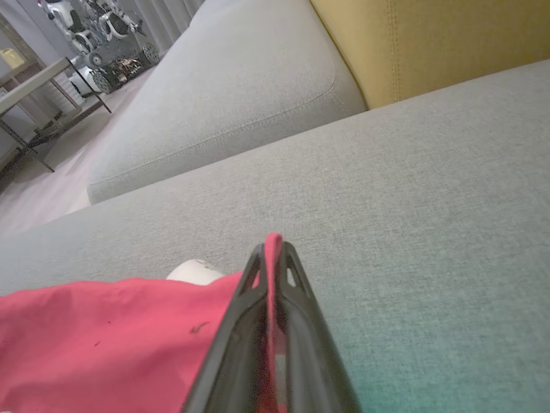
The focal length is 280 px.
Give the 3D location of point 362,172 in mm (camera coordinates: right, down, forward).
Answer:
(67, -26, 221)

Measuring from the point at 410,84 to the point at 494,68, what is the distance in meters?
0.094

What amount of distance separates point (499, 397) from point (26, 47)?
3747mm

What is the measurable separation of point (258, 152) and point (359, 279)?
0.203m

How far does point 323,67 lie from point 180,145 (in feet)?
0.909

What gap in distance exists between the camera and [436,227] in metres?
0.165

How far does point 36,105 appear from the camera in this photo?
249.8cm

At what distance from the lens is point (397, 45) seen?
0.355 metres

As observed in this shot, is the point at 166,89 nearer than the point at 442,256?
No

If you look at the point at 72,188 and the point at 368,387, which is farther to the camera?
the point at 72,188

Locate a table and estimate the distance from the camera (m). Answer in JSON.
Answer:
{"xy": [19, 97], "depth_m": 1.634}

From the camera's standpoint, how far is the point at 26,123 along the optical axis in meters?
2.333

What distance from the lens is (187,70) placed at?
694 millimetres

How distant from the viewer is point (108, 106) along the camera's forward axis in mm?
2467

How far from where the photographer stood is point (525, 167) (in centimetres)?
17.5

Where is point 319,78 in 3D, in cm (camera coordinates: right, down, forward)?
(7.1, -20.5, 47.4)

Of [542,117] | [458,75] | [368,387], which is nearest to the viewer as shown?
[368,387]

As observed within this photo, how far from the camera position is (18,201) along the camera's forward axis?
1.716 meters
